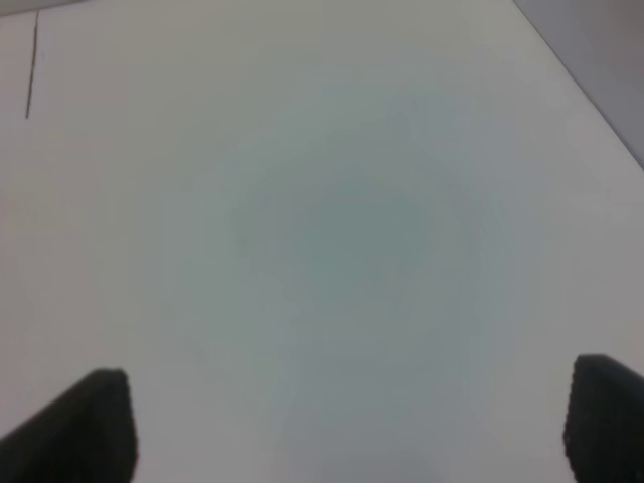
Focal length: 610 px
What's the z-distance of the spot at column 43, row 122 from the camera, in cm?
About 51.9 cm

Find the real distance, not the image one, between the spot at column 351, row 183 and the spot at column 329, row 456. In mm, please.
About 207 mm

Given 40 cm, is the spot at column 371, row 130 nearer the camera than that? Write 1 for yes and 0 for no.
0

